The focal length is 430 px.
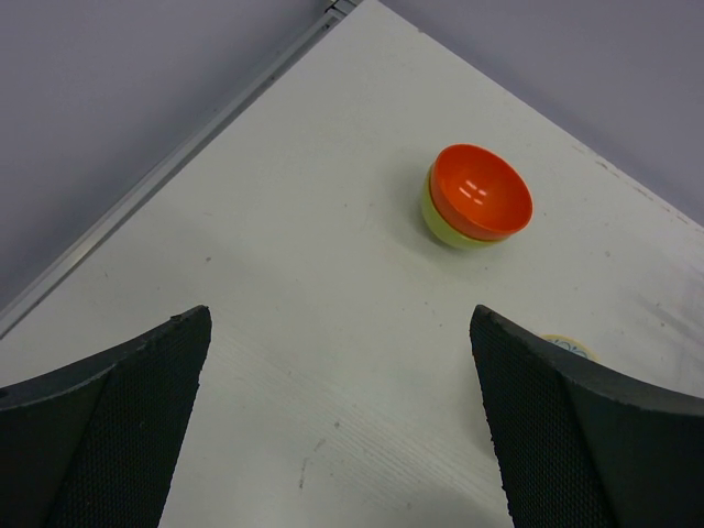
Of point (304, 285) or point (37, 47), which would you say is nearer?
point (37, 47)

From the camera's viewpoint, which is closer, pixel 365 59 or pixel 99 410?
pixel 99 410

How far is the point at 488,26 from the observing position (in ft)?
1.931

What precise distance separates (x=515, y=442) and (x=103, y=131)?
40.5 cm

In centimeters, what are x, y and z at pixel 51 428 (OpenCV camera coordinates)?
(-5.3, 2.8, 7.3)

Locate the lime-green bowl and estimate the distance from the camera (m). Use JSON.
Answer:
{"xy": [449, 233], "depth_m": 0.433}

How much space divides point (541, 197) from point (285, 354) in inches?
15.35

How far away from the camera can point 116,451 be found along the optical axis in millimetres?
92

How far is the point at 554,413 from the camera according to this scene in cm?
8.8

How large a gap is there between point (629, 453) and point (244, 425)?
337mm

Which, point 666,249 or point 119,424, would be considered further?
point 666,249

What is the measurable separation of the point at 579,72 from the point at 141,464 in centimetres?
66.9

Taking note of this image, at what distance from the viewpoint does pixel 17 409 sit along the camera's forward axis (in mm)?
69

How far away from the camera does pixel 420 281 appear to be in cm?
45.7

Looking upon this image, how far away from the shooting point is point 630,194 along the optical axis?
614mm

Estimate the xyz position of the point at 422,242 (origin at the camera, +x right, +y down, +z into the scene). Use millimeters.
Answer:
(71, -28, 478)

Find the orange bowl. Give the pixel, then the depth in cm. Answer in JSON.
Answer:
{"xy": [481, 189], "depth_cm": 46.8}

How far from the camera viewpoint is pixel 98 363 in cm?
9.6

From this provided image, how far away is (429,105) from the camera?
1.858 feet
